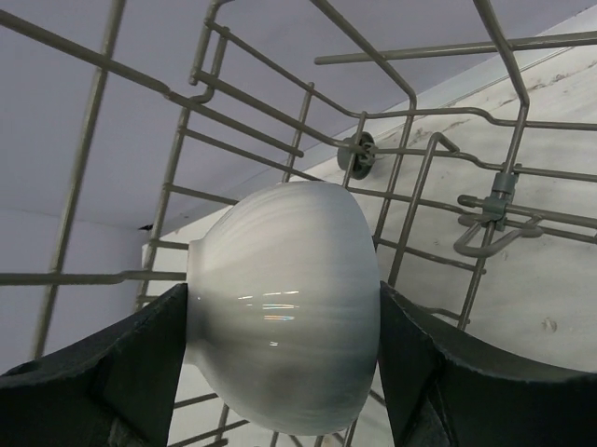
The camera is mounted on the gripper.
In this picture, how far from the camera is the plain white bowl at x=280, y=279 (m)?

It's roughly 0.118 m from the lens.

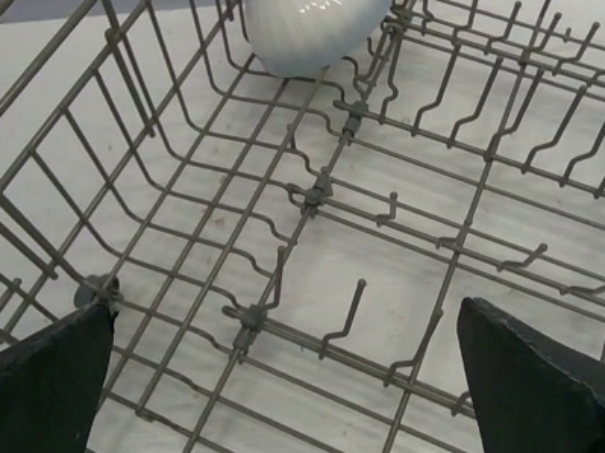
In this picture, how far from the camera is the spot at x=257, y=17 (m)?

It's roughly 0.432 m from the lens.

